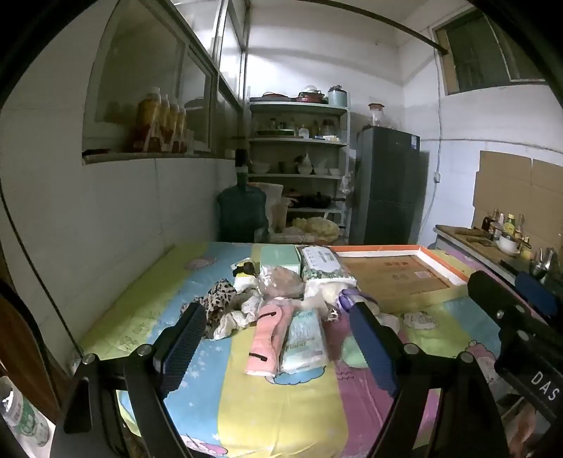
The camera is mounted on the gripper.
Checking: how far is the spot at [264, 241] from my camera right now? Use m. 1.169 meters
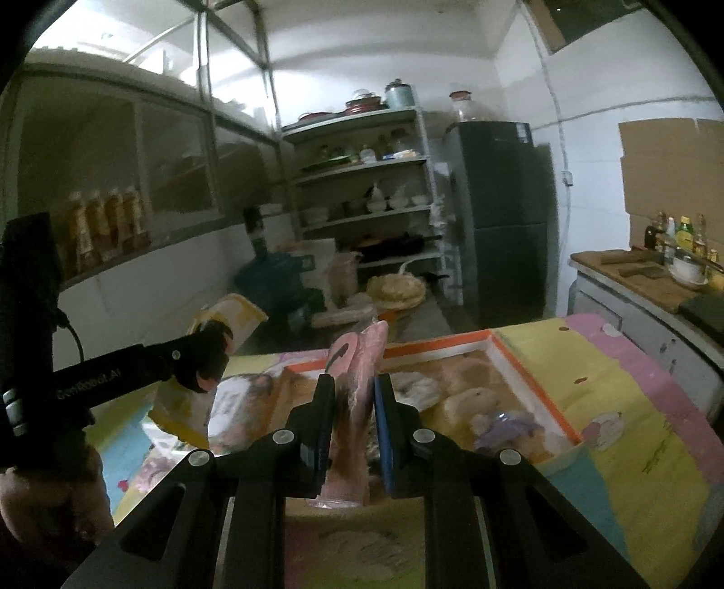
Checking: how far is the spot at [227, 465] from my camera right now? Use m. 0.065 meters
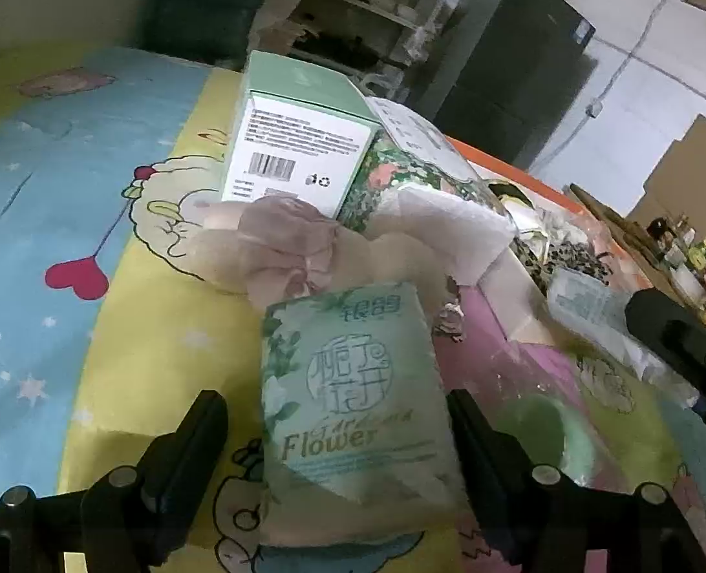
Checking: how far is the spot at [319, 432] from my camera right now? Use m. 0.089 meters
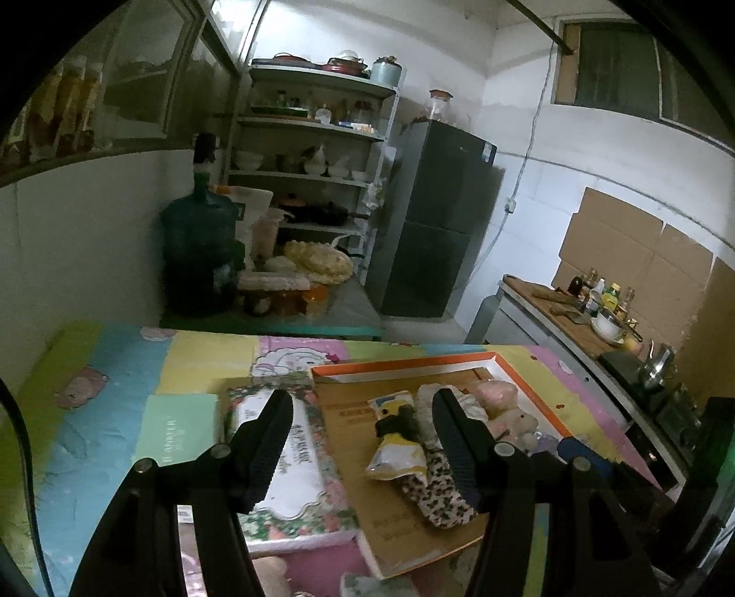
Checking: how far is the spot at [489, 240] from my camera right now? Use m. 1.970 meters
